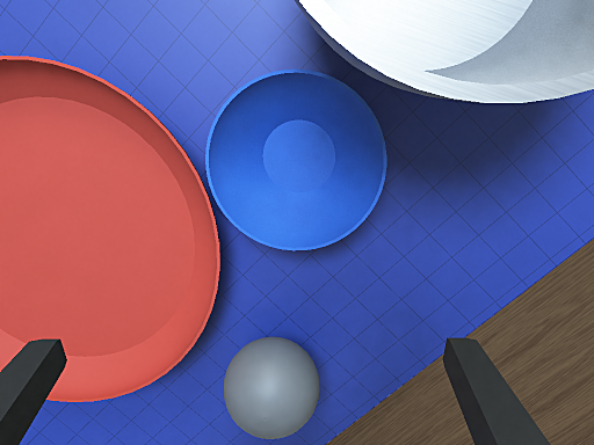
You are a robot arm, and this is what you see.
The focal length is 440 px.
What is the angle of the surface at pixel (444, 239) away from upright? around 90 deg
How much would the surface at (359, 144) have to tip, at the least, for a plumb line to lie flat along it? around 40 deg
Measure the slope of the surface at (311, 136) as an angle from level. around 0 deg
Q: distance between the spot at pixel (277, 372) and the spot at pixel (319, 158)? around 0.120 metres
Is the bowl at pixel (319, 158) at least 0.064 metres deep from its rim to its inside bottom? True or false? false
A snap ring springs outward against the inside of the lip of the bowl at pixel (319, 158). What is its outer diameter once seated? around 0.087 metres
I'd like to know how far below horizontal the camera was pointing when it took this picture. around 74 deg
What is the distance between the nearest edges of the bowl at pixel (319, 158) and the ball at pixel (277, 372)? around 0.060 metres
